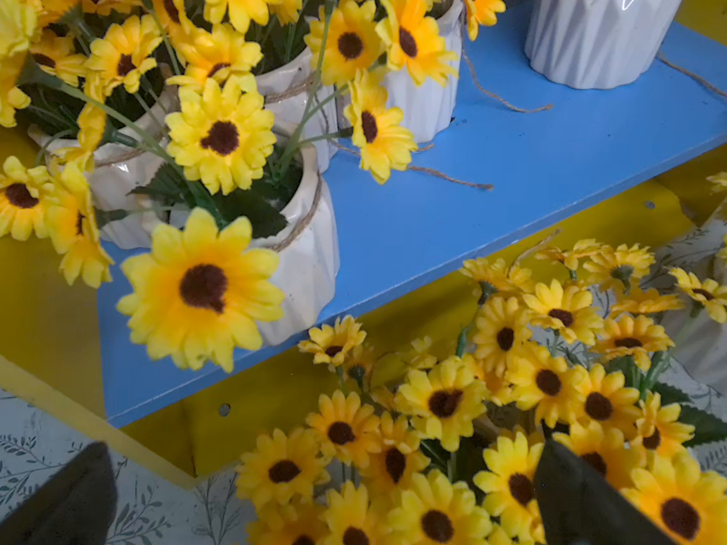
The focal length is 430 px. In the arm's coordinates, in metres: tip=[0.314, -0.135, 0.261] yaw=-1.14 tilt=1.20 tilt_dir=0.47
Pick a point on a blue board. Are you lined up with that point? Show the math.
Blue board: at (559, 159)
Spot straight below the gripper: (349, 534)
Error right in the picture ≈ 0.149 m
Error up in the picture ≈ 0.191 m
Picture right, in the arm's axes = (cos(yaw), sin(yaw)) = (cos(-1.14), sin(-1.14)) = (0.418, -0.909)
Picture up, in the arm's axes = (-sin(yaw), cos(yaw)) = (0.909, 0.418)
Move = error right × picture right + error up × picture up = 0.149 × (0.418, -0.909) + 0.191 × (0.909, 0.418) = (0.236, -0.056) m
Target = tip + move = (0.314, -0.135) + (0.236, -0.056) = (0.550, -0.191) m
Distance to move = √(0.236² + (-0.056)²) = 0.243 m
Lined up (within 0.02 m)? 0.243 ≥ 0.02, so no
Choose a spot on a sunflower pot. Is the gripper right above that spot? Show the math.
Sunflower pot: at (606, 9)
Spot straight below the gripper: (349, 534)
Error right in the picture ≈ 0.186 m
Error up in the picture ≈ 0.258 m
Picture right, in the arm's axes = (cos(yaw), sin(yaw)) = (cos(-1.14), sin(-1.14)) = (0.418, -0.909)
Picture up, in the arm's axes = (-sin(yaw), cos(yaw)) = (0.909, 0.418)
Move = error right × picture right + error up × picture up = 0.186 × (0.418, -0.909) + 0.258 × (0.909, 0.418) = (0.312, -0.061) m
Target = tip + move = (0.314, -0.135) + (0.312, -0.061) = (0.626, -0.196) m
Distance to move = √(0.312² + (-0.061)²) = 0.318 m
Lined up (within 0.02 m)? 0.318 ≥ 0.02, so no
